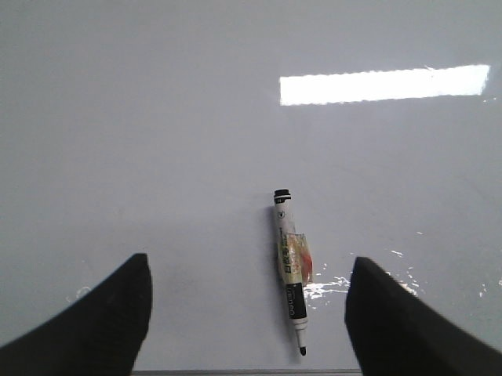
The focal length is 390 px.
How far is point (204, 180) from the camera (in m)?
0.373
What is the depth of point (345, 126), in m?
0.383
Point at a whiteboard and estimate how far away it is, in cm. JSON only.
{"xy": [157, 117], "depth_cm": 38.9}
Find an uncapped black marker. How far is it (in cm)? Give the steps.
Location: (292, 265)
Endpoints: (278, 273), (312, 271)
Size in pixels = √((312 - 278)² + (273 - 271)²) = 34 px
Real size ≈ 3.1 cm
Depth = focal length × real size / size in pixels = 390 × 3.1 / 34 = 35.6 cm
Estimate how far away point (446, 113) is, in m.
0.384
